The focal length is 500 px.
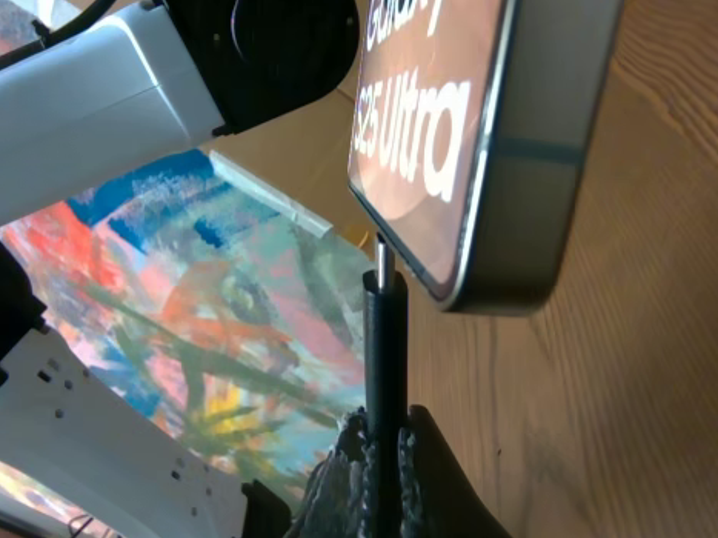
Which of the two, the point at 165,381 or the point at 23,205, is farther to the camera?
the point at 165,381

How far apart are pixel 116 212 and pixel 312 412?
0.647 meters

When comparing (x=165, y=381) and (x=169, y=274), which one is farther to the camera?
(x=165, y=381)

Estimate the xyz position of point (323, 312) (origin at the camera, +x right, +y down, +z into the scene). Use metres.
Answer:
(-0.072, 0.090, 1.035)

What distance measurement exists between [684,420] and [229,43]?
315mm

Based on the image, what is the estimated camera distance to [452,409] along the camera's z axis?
49.2cm

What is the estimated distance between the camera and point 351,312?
1.028 meters

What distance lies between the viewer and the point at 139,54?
0.182 metres

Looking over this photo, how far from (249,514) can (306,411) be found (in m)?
0.885

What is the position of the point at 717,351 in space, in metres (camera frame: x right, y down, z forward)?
(0.217, 0.050, 0.294)

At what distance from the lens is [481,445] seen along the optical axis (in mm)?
431

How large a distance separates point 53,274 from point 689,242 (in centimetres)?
111.9

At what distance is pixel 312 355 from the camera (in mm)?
1117

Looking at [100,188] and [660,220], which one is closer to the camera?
[660,220]

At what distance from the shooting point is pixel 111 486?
0.995 ft

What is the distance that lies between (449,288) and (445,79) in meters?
0.019

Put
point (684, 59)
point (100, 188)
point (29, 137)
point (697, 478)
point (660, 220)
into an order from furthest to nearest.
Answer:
point (100, 188) → point (684, 59) → point (660, 220) → point (697, 478) → point (29, 137)

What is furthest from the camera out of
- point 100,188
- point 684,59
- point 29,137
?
point 100,188

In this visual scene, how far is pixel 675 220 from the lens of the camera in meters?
0.373

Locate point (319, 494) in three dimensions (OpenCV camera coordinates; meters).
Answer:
(-0.005, 0.030, 0.066)

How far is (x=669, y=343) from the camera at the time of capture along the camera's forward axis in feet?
1.061

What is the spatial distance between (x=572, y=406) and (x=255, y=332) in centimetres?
82.1

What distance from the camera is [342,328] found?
105.8 centimetres
